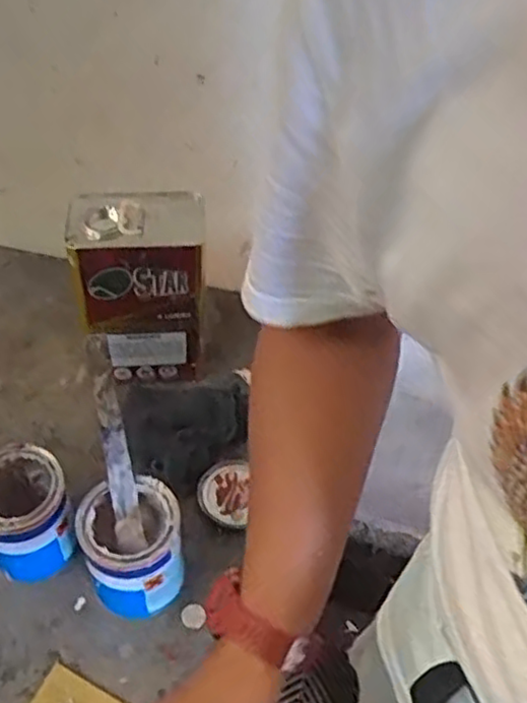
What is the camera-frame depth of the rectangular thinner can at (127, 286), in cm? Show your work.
Opposite edges: (129, 192), (129, 380)
Actual size across the view ≈ 24.9 cm
Size in the image = 380 - 192 = 188 px
Focal length ≈ 710 px
Distance from the camera = focal length × actual size / size in the image = 710 × 24.9 / 188 = 94.0 cm
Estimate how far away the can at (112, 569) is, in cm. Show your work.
Opposite edges: (138, 475), (138, 618)
Actual size across the view ≈ 15.5 cm
Size in the image = 618 - 475 = 143 px
Distance from the camera = focal length × actual size / size in the image = 710 × 15.5 / 143 = 77.0 cm
